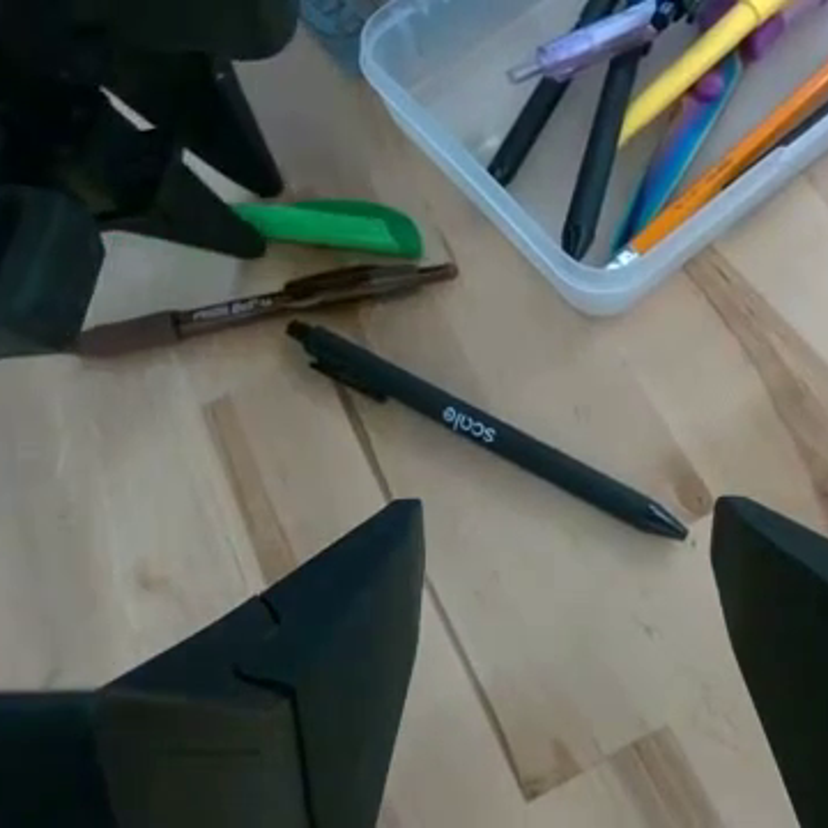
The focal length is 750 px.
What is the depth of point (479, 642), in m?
0.216
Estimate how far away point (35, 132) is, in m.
0.187
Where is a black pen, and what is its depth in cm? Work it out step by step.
Pixel: (350, 366)
Edge pixels: (288, 332), (682, 537)
Size in pixels = sqrt((682 - 288)**2 + (537 - 332)**2) = 444 px
Actual size ~ 14.3 cm
Depth = focal length * actual size / size in pixels = 750 * 14.3 / 444 = 24.2 cm
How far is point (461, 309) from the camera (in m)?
0.255
